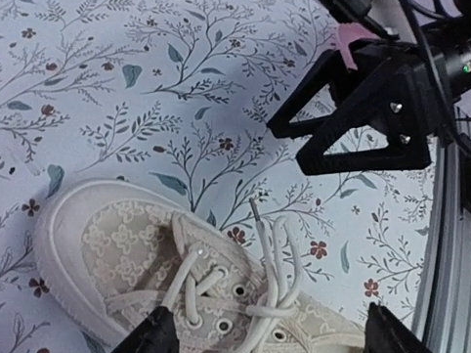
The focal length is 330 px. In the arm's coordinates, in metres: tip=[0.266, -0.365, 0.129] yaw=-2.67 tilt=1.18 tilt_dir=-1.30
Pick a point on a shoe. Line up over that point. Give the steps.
Shoe: pixel (119, 251)
Going straight down, the gripper lands at: (208, 344)
Error right in the picture ≈ -0.051 m
Error up in the picture ≈ 0.043 m
Picture right, in the arm's axes = (cos(yaw), sin(yaw)) = (cos(-2.67), sin(-2.67)) = (-0.891, -0.454)
Picture up, in the arm's axes = (-sin(yaw), cos(yaw)) = (0.454, -0.891)
Move = error right * picture right + error up * picture up = -0.051 * (-0.891, -0.454) + 0.043 * (0.454, -0.891) = (0.065, -0.015) m
New position = tip + move = (0.266, -0.365) + (0.065, -0.015) = (0.331, -0.380) m
Distance to move = sqrt(0.065^2 + (-0.015)^2) = 0.067 m
Lined up to begin with (within 0.02 m)? 0.067 >= 0.02, so no
